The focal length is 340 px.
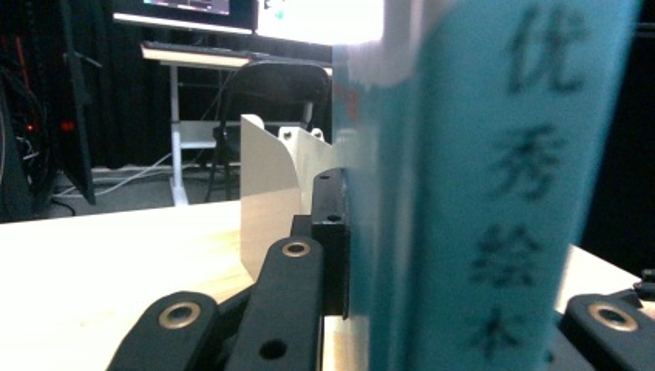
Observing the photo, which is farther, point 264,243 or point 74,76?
point 74,76

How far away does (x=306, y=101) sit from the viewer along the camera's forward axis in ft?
4.543

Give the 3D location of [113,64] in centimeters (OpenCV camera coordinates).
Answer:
(-107.4, -61.1, 166.9)

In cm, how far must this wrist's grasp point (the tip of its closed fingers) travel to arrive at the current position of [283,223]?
16.4

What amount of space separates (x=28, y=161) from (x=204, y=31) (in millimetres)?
964

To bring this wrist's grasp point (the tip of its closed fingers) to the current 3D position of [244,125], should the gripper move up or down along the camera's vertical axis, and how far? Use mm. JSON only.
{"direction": "up", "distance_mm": 65}

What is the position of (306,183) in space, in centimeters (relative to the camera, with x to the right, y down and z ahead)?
(-2.4, -0.3, 37.9)

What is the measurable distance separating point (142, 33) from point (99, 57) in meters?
0.238

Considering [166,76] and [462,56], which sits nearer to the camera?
[462,56]

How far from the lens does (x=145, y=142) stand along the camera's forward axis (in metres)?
1.885

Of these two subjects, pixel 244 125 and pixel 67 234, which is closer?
pixel 244 125

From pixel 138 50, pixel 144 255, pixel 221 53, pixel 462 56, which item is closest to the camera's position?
pixel 462 56

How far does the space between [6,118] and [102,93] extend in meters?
0.681

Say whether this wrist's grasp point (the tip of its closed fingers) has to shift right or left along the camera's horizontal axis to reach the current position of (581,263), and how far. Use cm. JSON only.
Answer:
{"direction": "right", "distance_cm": 36.8}

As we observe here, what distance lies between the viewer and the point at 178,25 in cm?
152.8

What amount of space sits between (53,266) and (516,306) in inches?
17.15

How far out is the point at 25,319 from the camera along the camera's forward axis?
0.926 ft

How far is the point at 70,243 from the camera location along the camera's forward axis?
382 mm

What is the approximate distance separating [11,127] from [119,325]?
3.990 feet

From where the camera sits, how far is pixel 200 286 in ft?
1.124

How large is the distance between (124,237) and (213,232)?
0.104 metres

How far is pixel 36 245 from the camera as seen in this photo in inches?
14.67

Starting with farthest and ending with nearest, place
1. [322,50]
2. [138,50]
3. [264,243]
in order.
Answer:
[322,50] > [138,50] > [264,243]

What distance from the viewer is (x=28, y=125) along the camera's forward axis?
1.486m

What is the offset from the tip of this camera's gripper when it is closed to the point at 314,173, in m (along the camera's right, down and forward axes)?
(-0.024, -0.020, 0.247)

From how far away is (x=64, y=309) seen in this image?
0.296 meters

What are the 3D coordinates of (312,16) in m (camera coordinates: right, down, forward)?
(-0.078, -0.894, 1.761)
